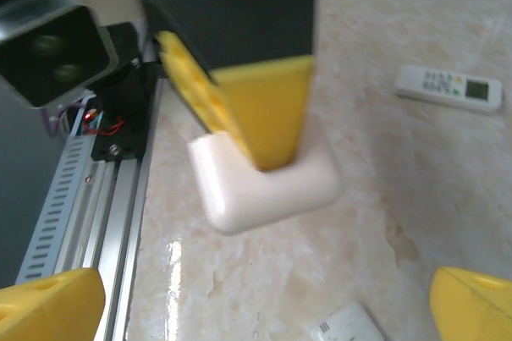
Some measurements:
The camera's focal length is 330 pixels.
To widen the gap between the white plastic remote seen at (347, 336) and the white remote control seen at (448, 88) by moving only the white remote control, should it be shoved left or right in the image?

right

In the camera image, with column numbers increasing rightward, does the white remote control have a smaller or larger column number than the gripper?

larger

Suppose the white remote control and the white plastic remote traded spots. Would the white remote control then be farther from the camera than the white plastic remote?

no

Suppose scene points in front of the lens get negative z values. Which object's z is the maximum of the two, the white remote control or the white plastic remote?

the white plastic remote

